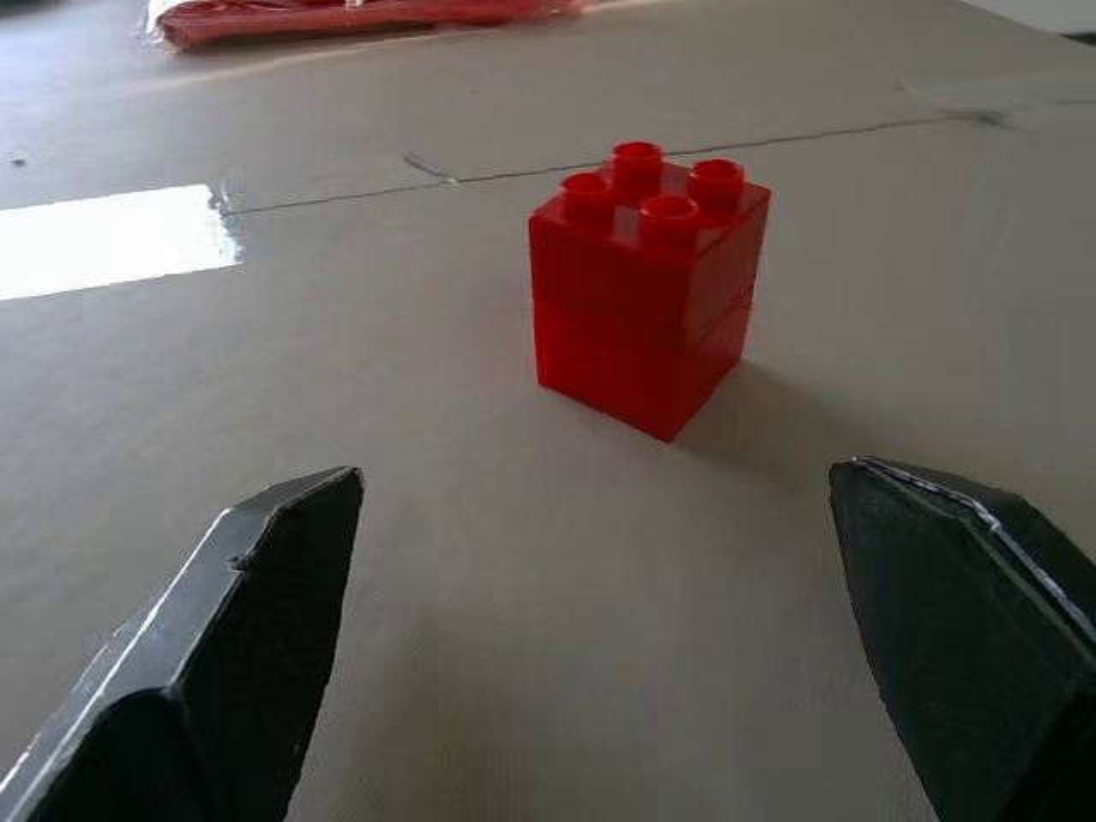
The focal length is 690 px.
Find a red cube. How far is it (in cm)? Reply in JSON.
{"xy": [648, 288], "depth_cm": 11.8}
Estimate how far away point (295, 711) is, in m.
0.07
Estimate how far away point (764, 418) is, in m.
0.14
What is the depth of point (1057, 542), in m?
0.07
